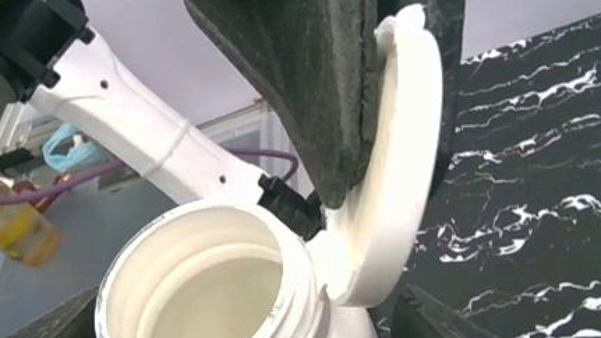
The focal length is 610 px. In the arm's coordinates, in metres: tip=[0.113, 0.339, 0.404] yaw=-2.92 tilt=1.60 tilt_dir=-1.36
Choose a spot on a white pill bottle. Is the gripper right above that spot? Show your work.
White pill bottle: at (241, 281)
Where the gripper would land: below the picture
Offset right in the picture ≈ 0.008 m
Offset up in the picture ≈ -0.011 m (measured parallel to the ground, though from here the point appears above the landing spot)
Picture right, in the arm's axes = (cos(yaw), sin(yaw)) = (cos(-2.92), sin(-2.92)) = (-0.976, -0.220)
Picture up, in the arm's axes = (-sin(yaw), cos(yaw)) = (0.220, -0.976)
Move = offset right × picture right + offset up × picture up = 0.008 × (-0.976, -0.220) + (-0.011) × (0.220, -0.976) = (-0.010, 0.009) m
New position = tip + move = (0.113, 0.339) + (-0.010, 0.009) = (0.103, 0.348) m
Length of the move = √((-0.010)² + 0.009²) = 0.013 m
Lined up (within 0.02 m)? 0.013 < 0.02, so yes
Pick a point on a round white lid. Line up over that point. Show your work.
Round white lid: at (361, 249)
Where the gripper would land: below the picture
Offset right in the picture ≈ 0.038 m
Offset up in the picture ≈ -0.035 m (measured parallel to the ground, though from here the point appears above the landing spot)
Picture right, in the arm's axes = (cos(yaw), sin(yaw)) = (cos(-2.92), sin(-2.92)) = (-0.976, -0.220)
Picture up, in the arm's axes = (-sin(yaw), cos(yaw)) = (0.220, -0.976)
Move = offset right × picture right + offset up × picture up = 0.038 × (-0.976, -0.220) + (-0.035) × (0.220, -0.976) = (-0.045, 0.026) m
New position = tip + move = (0.113, 0.339) + (-0.045, 0.026) = (0.068, 0.365) m
Length of the move = √((-0.045)² + 0.026²) = 0.052 m
Lined up to begin with (within 0.02 m)? 0.052 ≥ 0.02, so no
